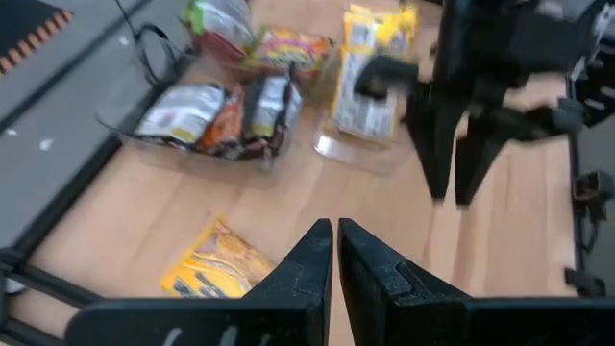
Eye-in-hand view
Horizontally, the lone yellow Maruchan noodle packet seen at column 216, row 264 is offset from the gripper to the left.
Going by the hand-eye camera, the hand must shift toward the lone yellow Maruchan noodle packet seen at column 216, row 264 down.
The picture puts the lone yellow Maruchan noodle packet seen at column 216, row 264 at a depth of 382 millimeters.
